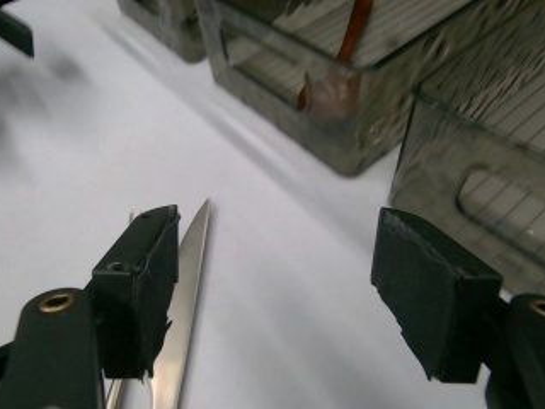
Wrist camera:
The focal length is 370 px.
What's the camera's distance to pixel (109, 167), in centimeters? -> 25.2 centimeters
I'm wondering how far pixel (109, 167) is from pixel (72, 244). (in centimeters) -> 6.3 centimeters
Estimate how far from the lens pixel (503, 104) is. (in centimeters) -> 25.3 centimeters
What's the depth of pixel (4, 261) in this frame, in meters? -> 0.212 meters
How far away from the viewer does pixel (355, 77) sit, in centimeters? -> 17.1 centimeters
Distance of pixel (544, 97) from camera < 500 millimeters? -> Yes
